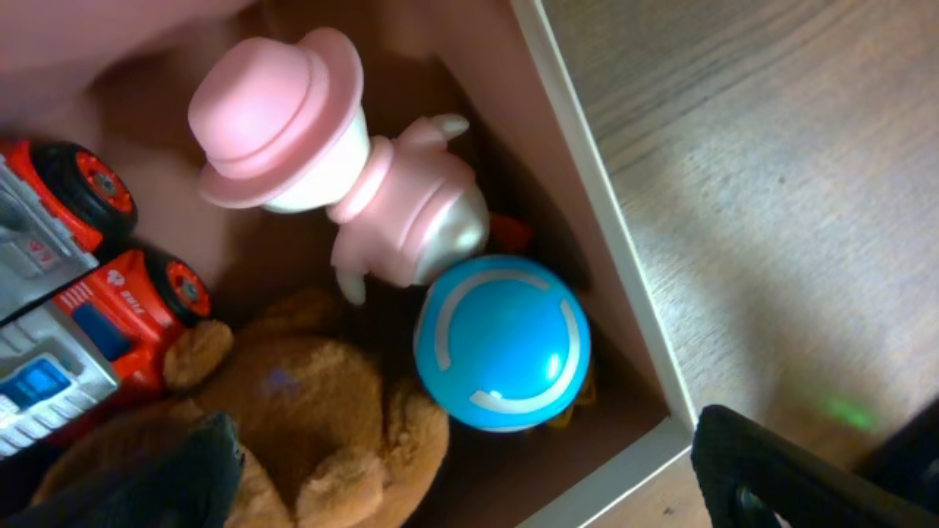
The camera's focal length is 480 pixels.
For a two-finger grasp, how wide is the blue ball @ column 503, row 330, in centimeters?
5.4 cm

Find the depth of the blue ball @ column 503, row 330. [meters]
0.140 m

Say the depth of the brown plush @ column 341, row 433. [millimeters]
141 mm

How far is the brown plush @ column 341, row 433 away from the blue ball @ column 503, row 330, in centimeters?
5.7 cm

